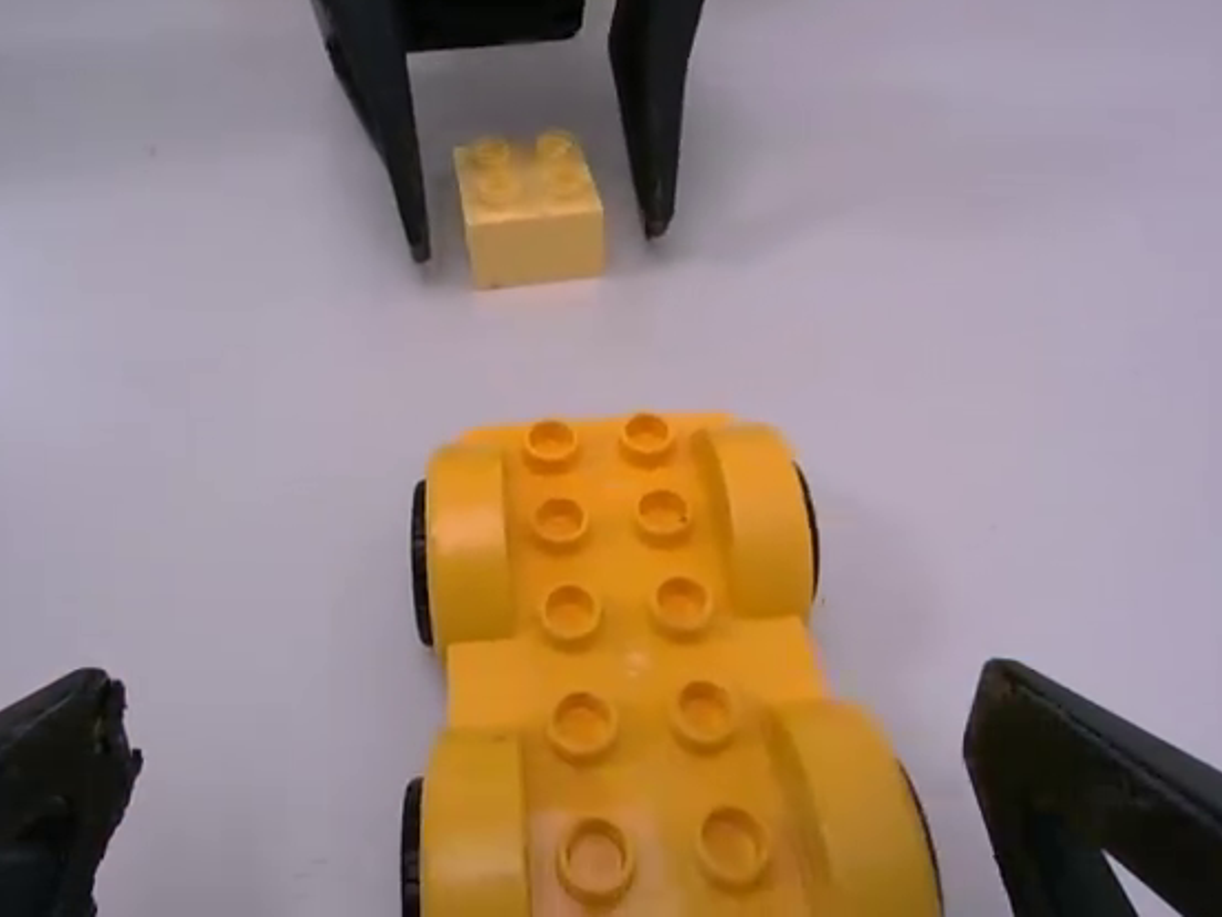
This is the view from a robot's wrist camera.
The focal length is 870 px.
Operator: What's the actual width across the paler yellow block seen at [531, 208]?
Robot: ~0.032 metres
Operator: i need the depth for the paler yellow block seen at [531, 208]
Robot: ~0.198 metres
